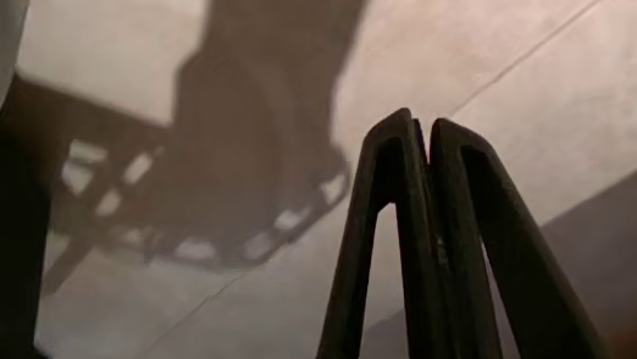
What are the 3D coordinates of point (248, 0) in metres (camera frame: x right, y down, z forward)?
(-0.039, -0.102, 0.453)

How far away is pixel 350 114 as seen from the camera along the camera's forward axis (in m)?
0.54

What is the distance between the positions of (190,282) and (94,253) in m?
0.10

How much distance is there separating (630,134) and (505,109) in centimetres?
10.3

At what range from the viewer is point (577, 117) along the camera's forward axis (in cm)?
54.9

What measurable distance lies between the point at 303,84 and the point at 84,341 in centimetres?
46.6

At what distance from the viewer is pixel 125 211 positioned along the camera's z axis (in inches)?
25.29

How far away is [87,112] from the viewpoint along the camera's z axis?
537mm

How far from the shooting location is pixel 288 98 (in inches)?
20.75

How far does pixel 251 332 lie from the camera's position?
0.84 m

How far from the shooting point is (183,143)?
56.8cm

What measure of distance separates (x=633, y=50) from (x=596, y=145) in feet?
0.34

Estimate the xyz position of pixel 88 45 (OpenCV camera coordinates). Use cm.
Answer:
(-13.7, -8.0, 48.3)

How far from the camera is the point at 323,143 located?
571 mm

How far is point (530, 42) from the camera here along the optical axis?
1.585ft

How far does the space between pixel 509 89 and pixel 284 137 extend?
0.16 m

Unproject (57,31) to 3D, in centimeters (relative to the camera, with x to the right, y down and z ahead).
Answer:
(-15.2, -8.7, 47.2)
